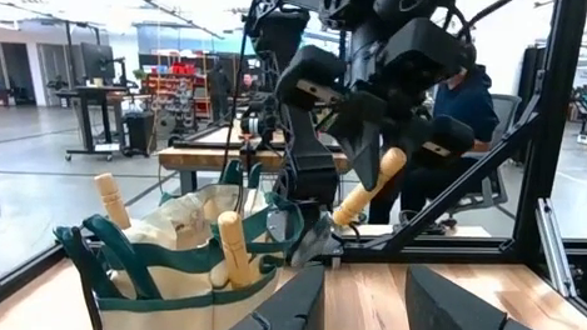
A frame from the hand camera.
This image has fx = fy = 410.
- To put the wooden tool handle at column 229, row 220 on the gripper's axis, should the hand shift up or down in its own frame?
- Down
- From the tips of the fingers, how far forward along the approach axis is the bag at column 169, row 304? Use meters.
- 0.168m
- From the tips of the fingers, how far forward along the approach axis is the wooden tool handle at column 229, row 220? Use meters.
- 0.181m
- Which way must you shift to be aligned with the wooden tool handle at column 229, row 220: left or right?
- Left
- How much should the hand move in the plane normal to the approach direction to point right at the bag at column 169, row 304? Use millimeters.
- 135mm to the left / 109mm down
